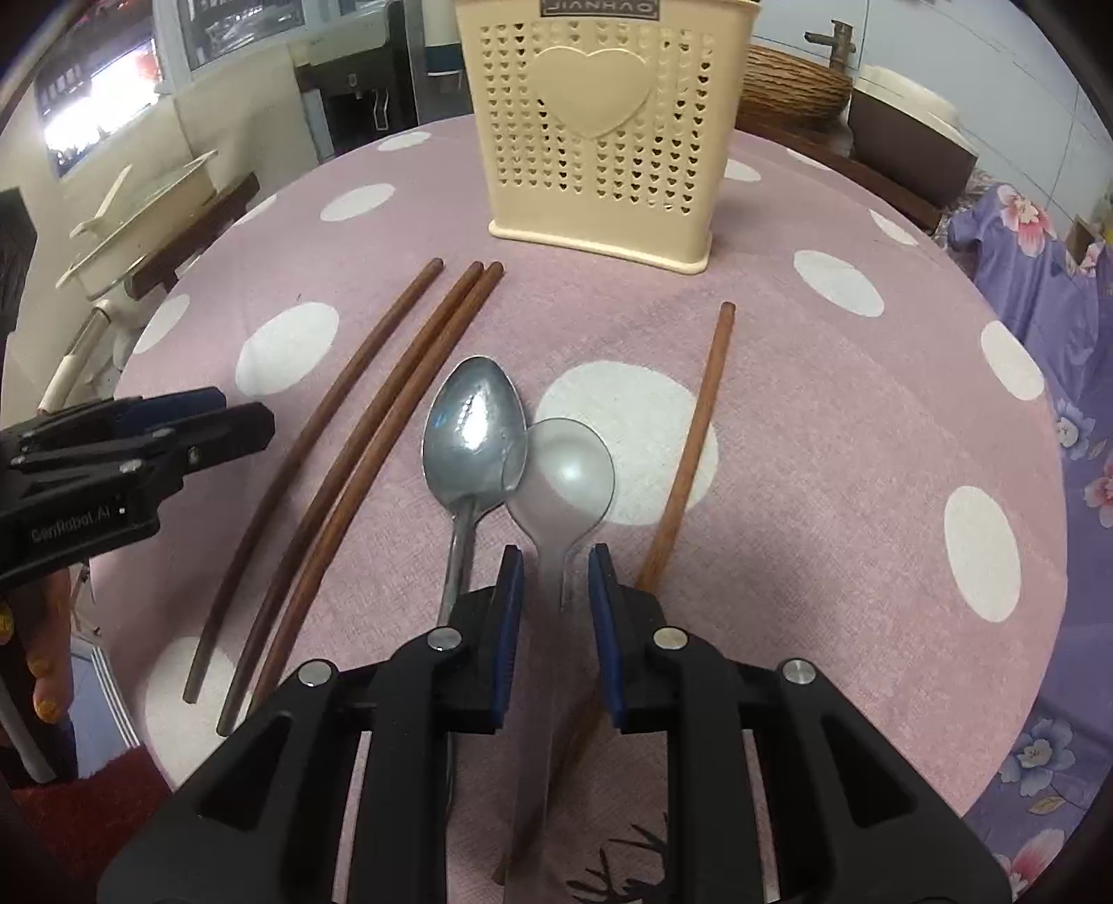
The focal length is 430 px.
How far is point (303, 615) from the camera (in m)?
0.12
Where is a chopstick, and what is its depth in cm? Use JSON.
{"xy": [430, 271], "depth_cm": 21.5}
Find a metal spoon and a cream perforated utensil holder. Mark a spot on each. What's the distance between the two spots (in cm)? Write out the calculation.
Metal spoon: pixel (477, 418), depth: about 14.6 cm
Cream perforated utensil holder: pixel (604, 120), depth: about 15.7 cm
Gap in the image plane: about 15.4 cm
Depth gap = 15.7 - 14.6 = 1.1 cm
Straight-line distance = sqrt(gap in the image plane^2 + depth gap^2) = sqrt(15.4^2 + 1.1^2) = 15.4 cm
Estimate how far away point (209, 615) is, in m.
0.12
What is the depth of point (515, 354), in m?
0.18
